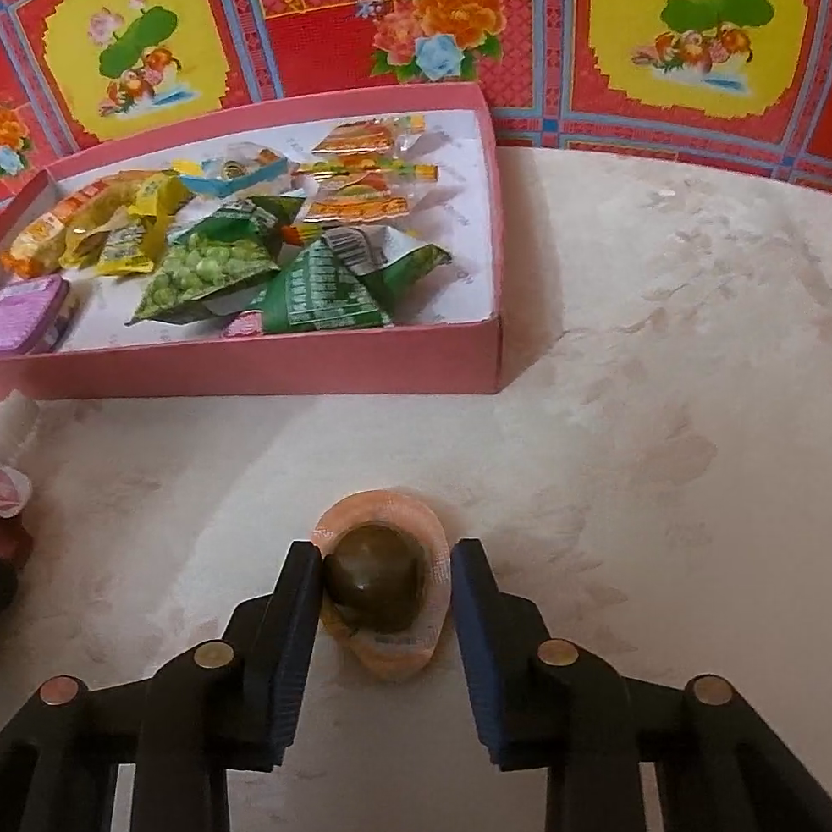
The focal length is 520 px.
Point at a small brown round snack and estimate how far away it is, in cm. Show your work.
Position in the image: (376, 581)
Endpoints: (374, 524), (374, 630)
Size in the image = 630 - 524 = 106 px
True size ~ 2.5 cm
Distance = focal length * true size / size in the image = 520 * 2.5 / 106 = 12.3 cm
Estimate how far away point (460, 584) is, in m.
0.103
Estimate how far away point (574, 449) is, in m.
0.142
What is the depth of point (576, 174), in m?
0.218
